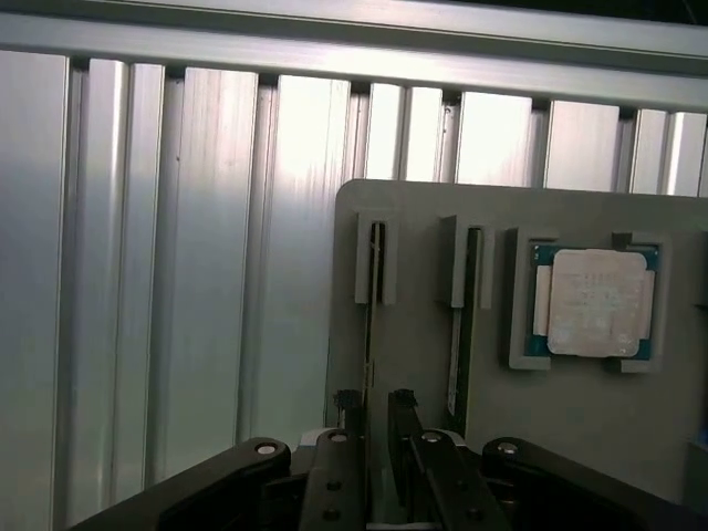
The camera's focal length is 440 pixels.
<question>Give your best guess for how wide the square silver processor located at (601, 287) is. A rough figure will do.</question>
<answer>4 cm</answer>
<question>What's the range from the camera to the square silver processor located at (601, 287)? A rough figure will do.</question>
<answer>17 cm</answer>
